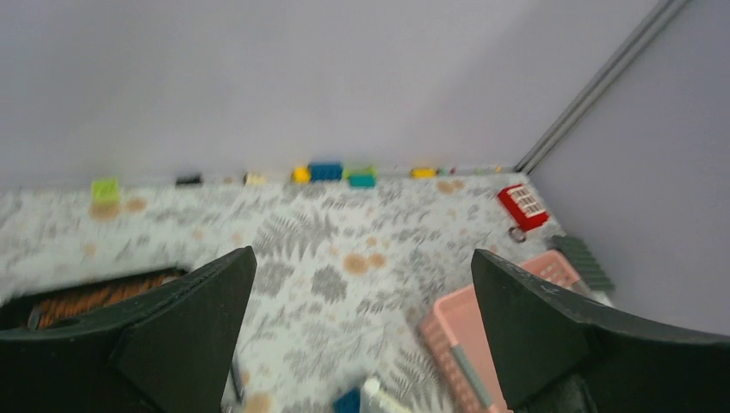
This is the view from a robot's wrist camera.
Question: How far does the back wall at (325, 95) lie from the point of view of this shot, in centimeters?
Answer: about 56.8 centimeters

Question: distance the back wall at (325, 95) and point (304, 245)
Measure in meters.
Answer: about 0.242 meters

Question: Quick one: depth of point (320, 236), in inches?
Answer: about 24.7 inches

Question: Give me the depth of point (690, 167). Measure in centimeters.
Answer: about 63.0 centimeters

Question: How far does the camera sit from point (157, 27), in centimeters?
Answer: about 41.2 centimeters

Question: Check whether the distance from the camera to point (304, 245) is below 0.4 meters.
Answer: no

